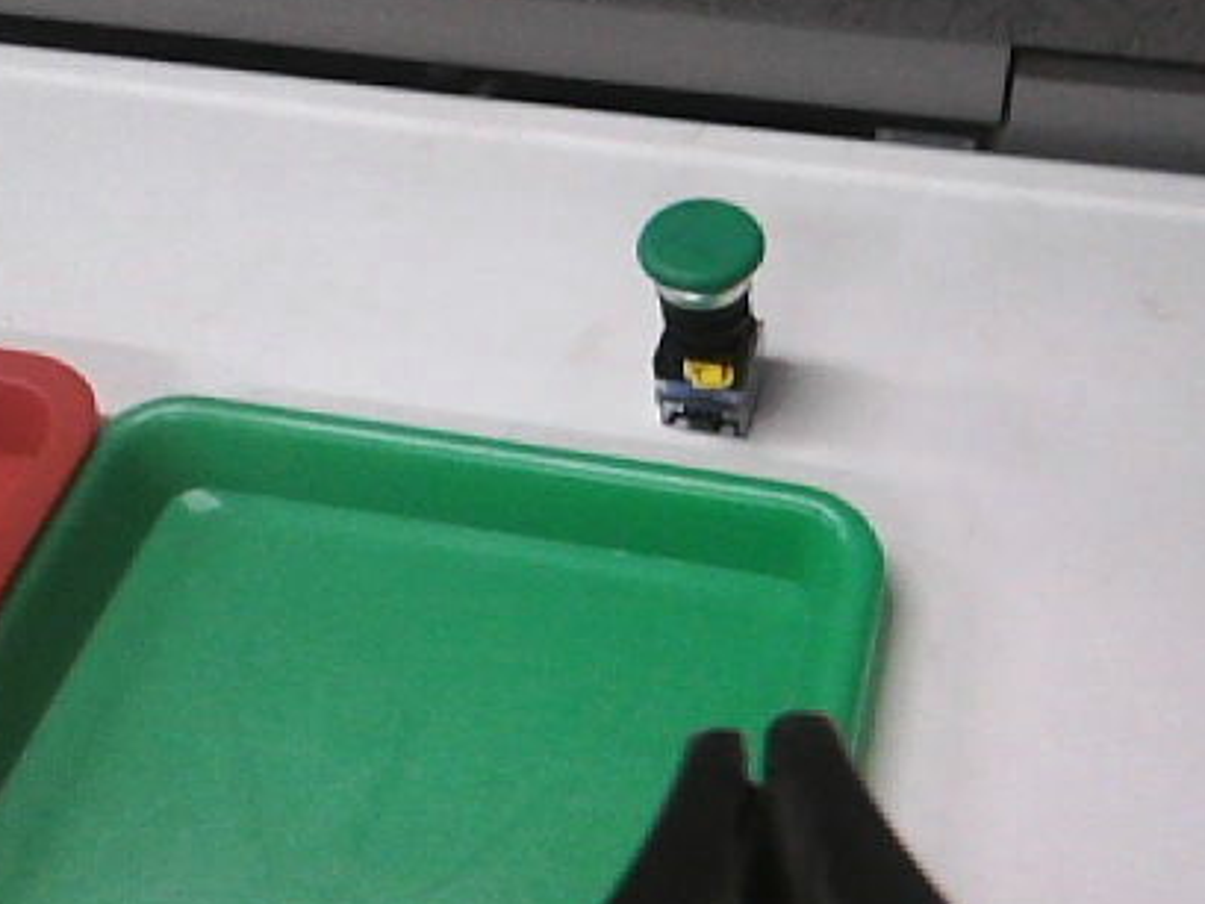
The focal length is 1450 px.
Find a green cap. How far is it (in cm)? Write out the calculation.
Location: (702, 245)
Edges: (637, 245), (764, 245)
Apparent size = 764 - 637 = 127 px
True size: about 3.7 cm
Depth = focal length * true size / apparent size = 1450 * 3.7 / 127 = 42.2 cm
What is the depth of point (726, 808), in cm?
9.6
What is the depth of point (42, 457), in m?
0.443
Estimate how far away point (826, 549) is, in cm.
42.8
